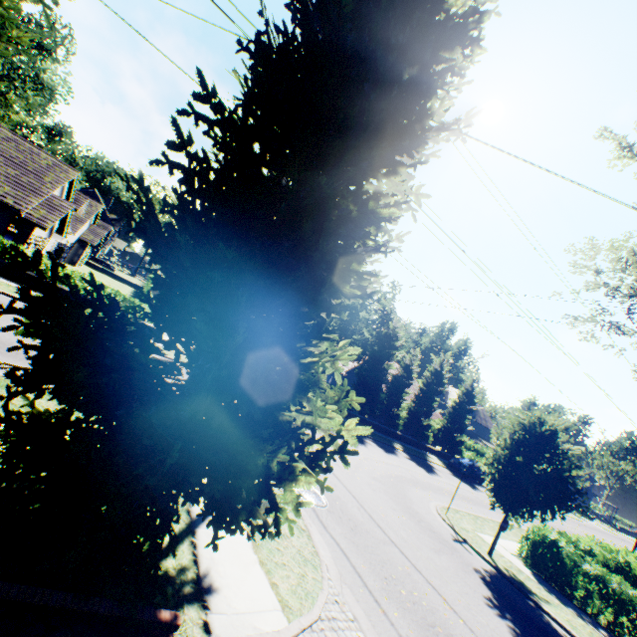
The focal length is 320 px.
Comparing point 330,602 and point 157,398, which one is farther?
point 330,602

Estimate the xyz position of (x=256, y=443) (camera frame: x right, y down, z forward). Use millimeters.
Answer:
(-732, 1469, 3746)

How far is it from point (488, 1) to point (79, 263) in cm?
4452

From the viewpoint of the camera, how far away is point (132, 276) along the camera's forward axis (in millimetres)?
72250

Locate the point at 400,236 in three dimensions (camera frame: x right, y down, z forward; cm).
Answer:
(144, -144, 560)

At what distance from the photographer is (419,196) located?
19.4 ft

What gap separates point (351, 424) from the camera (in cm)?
471

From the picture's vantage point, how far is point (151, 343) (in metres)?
3.04

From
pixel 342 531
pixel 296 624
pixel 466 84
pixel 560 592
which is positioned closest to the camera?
pixel 296 624

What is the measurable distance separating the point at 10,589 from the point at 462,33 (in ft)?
28.9

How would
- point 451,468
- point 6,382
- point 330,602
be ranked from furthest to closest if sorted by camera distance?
point 451,468, point 6,382, point 330,602

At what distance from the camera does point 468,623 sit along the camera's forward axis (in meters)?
7.66

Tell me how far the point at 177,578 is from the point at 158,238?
16.6 feet

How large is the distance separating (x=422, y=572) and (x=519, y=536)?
1377cm

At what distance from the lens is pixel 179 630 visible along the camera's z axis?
418 centimetres

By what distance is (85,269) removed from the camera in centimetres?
3994

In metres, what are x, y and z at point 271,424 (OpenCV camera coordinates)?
(-0.69, 1.56, 4.68)

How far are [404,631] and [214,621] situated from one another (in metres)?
4.13

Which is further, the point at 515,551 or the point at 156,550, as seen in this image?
the point at 515,551

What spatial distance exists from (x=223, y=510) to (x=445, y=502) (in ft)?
59.3

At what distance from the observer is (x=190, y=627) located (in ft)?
13.9

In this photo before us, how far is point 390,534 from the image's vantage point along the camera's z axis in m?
10.2
